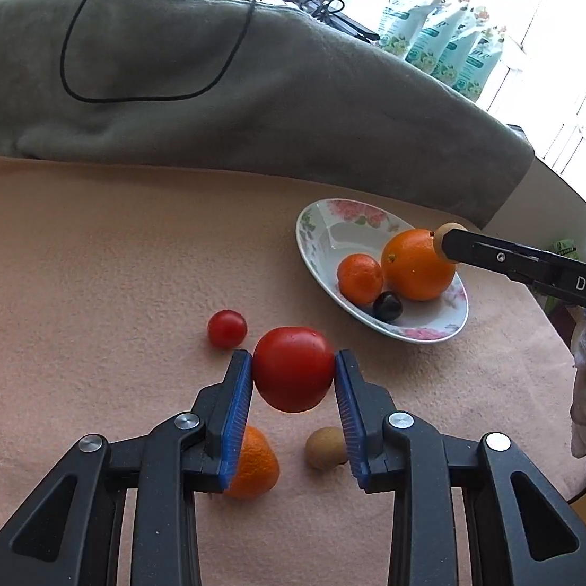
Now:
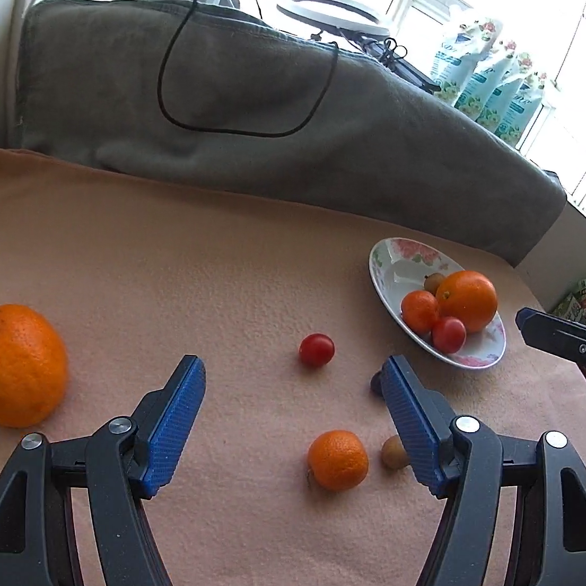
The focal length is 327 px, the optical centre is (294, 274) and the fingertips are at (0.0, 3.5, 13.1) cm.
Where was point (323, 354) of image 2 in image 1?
[232, 333]
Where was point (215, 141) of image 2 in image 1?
[126, 113]
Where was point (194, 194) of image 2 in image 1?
[112, 172]
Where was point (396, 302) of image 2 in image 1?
[331, 269]
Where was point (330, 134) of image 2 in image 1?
[248, 90]
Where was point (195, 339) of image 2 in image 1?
[94, 324]
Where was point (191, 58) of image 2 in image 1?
[96, 31]
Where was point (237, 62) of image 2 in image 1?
[142, 26]
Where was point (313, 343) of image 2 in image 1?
[220, 321]
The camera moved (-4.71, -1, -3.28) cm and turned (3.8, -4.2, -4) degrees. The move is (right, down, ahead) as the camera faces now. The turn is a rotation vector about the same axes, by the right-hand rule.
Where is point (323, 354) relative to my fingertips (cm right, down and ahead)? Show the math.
Same point in image 1: (232, 333)
Lens distortion: small
Without the rotation = (232, 333) rotated by (-3.8, 4.2, 4) degrees = (251, 351)
Disparity in x = 251 - 323 = -72 px
Pixels from centre = 251 - 294 = -43 px
Depth = (focal length × move right - pixels from centre × move ahead) / disparity = (327 × (-4.71) - (-43) × (-3.28)) / (-72) = (-1540.17 - 141.04) / (-72) = -1681.21 / (-72) = 23.4 cm
Right of the camera = (x - centre x) × depth / focal length = (323 - 294) × 23.4 / 327 = 2.1 cm
Down from the camera = (y - centre y) × depth / focal length = (354 - 274) × 23.4 / 327 = 5.7 cm
Offset = (right, down, depth) - fingertips = (2.1, 5.7, 23.4) - (0.0, 3.5, 13.1) = (2.1, 2.2, 10.3) cm
Between the fingers? no
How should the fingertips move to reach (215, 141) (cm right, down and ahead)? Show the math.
Same point in image 1: (126, 113)
Lens distortion: too large to triangulate
Depth ≈ 30.2 cm
Right of the camera ≈ -7.9 cm
Down from the camera ≈ -13.4 cm
Offset = (right, down, depth) - fingertips = (-7.9, -13.4, 30.2) - (0.0, 3.5, 13.1) = (-7.9, -16.9, 17.1) cm
Between the fingers? no
